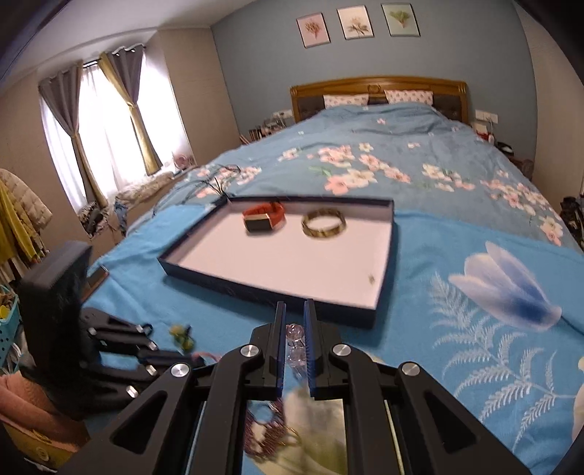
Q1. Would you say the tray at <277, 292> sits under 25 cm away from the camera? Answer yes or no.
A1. yes

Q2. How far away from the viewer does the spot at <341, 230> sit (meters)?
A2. about 0.295 m

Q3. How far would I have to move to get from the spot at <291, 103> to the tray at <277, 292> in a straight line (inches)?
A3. about 101.7 in

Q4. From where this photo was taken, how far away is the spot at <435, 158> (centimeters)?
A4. about 73.2 cm

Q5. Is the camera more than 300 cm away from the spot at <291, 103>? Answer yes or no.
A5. no

